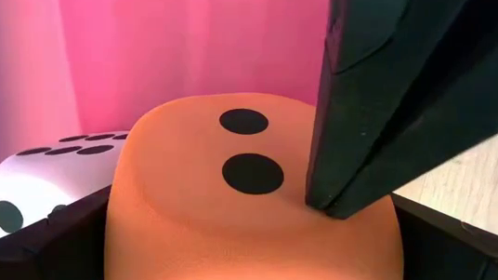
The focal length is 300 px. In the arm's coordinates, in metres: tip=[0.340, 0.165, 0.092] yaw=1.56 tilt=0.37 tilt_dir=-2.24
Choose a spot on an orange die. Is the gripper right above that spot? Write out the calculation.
Orange die: at (235, 215)
Going straight down, the gripper lands at: (237, 194)
Gap right in the image: about 0.007 m
Gap up in the image: about 0.007 m, ignoring height (the point only appears below the landing spot because of the viewpoint)
Image right, in the arm's axes = (cos(yaw), sin(yaw)) = (cos(1.56), sin(1.56)) = (0.011, 1.000)
Image up, in the arm's axes = (-sin(yaw), cos(yaw)) = (-1.000, 0.011)
Move = gap right * image right + gap up * image up = 0.007 * (0.011, 1.000) + 0.007 * (-1.000, 0.011) = (-0.007, 0.007) m
Target = tip + move = (0.340, 0.165) + (-0.007, 0.007) = (0.333, 0.172) m
Length of the move = sqrt((-0.007)^2 + 0.007^2) = 0.010 m
Lined up (within 0.02 m)? 0.010 < 0.02, so yes
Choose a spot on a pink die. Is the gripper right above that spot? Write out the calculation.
Pink die: at (32, 182)
Going straight down, the gripper lands at: (237, 194)
Gap right in the image: about -0.087 m
Gap up in the image: about 0.001 m
Image right, in the arm's axes = (cos(yaw), sin(yaw)) = (cos(1.56), sin(1.56)) = (0.011, 1.000)
Image up, in the arm's axes = (-sin(yaw), cos(yaw)) = (-1.000, 0.011)
Move = gap right * image right + gap up * image up = -0.087 * (0.011, 1.000) + 0.001 * (-1.000, 0.011) = (-0.002, -0.087) m
Target = tip + move = (0.340, 0.165) + (-0.002, -0.087) = (0.338, 0.078) m
Length of the move = sqrt((-0.002)^2 + (-0.087)^2) = 0.087 m
Lined up (within 0.02 m)? 0.087 >= 0.02, so no
